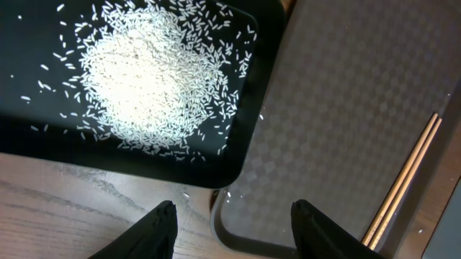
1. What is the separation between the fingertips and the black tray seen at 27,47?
222 millimetres
